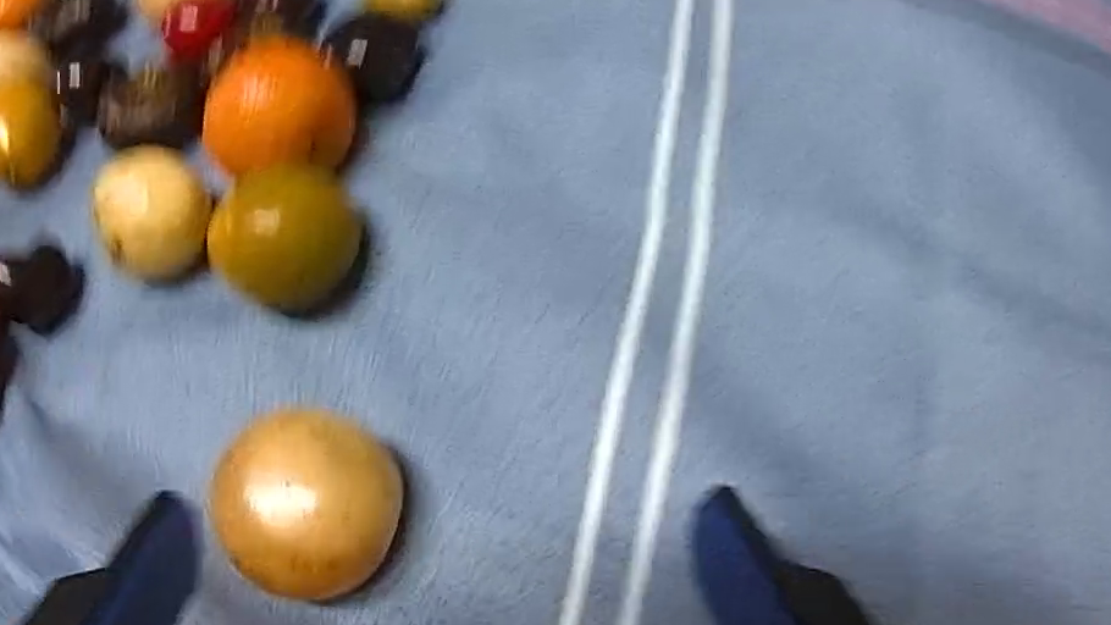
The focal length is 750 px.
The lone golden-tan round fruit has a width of 0.046 meters.
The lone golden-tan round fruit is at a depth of 0.160 meters.
